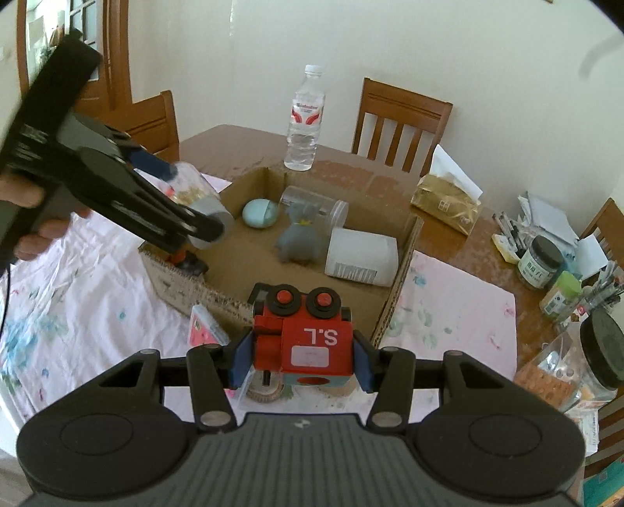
I want to know how far the point at (296, 180) is from the camera.
(A) 42.2 cm (B) 73.2 cm
Answer: (A) 42.2 cm
Find the depth of the point at (377, 113).
(A) 107.8 cm (B) 49.6 cm
Answer: (A) 107.8 cm
Find the distance between the point at (141, 191) and the camera.
(A) 47.3 cm (B) 26.1 cm (C) 14.3 cm (D) 86.0 cm
Answer: (C) 14.3 cm
How much larger is the depth of the point at (372, 183) than that of the point at (435, 234)?
(A) 16.5 cm (B) 26.4 cm (C) 10.3 cm
Answer: (C) 10.3 cm
The point at (296, 180) is how far from the point at (141, 191)?
(A) 13.9 cm (B) 66.1 cm (C) 30.3 cm
Answer: (C) 30.3 cm
What depth does the camera see the point at (114, 184) at?
(A) 12.1 cm (B) 7.6 cm (C) 19.2 cm
Answer: (A) 12.1 cm
